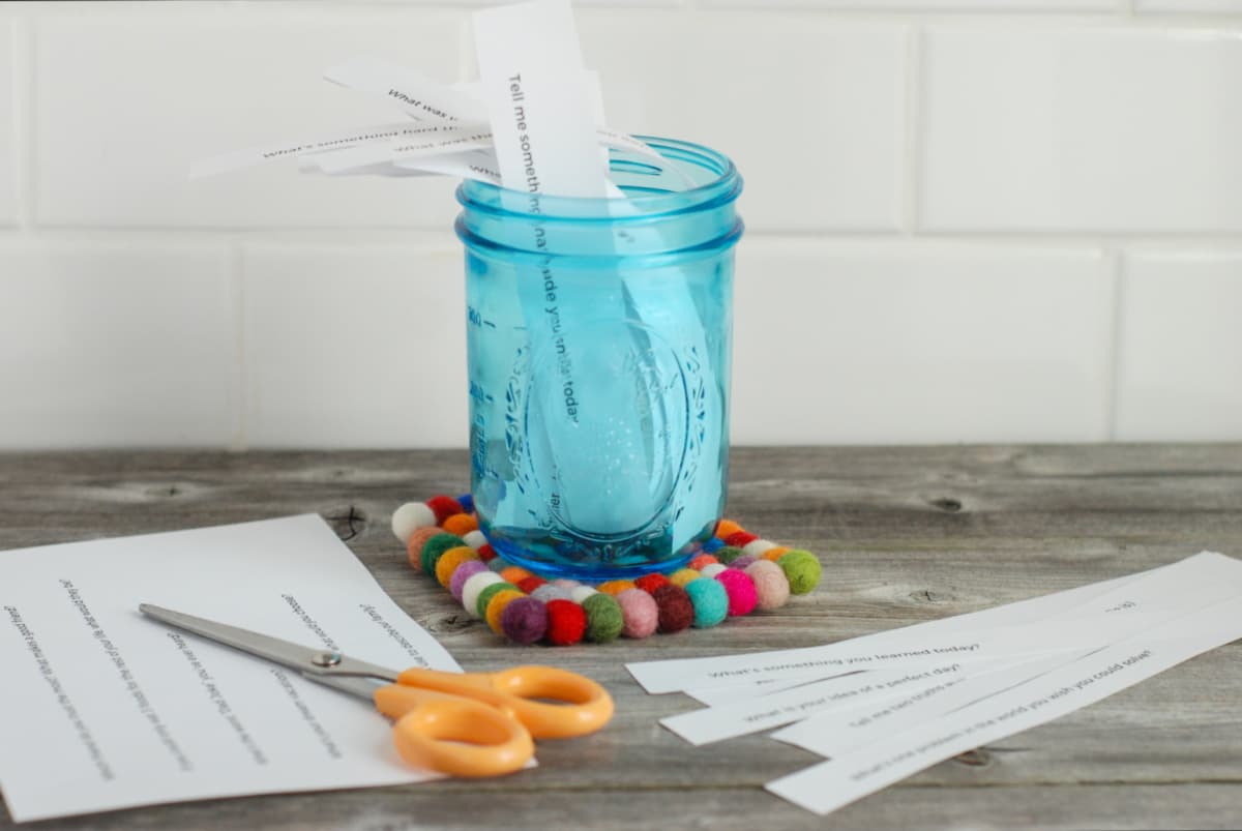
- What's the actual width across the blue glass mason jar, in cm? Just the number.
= 7.9
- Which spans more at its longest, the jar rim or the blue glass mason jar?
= blue glass mason jar
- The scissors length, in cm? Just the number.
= 12.7
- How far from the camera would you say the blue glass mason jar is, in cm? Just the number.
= 67.5
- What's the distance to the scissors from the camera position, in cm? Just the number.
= 59.7
